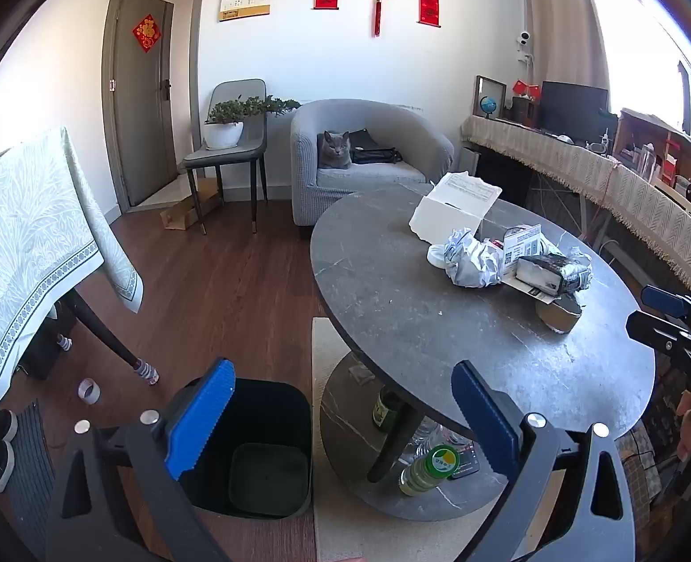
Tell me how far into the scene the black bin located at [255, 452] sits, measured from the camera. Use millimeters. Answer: About 515 millimeters.
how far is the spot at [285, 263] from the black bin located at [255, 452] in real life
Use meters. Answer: About 0.785 meters.
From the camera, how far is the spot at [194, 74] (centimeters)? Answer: It's about 113.0 centimeters away.
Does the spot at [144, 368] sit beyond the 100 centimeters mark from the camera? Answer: No.
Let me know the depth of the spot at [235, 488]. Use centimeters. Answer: Depth: 43.2 centimeters.
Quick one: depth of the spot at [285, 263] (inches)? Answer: Its depth is about 44.9 inches.
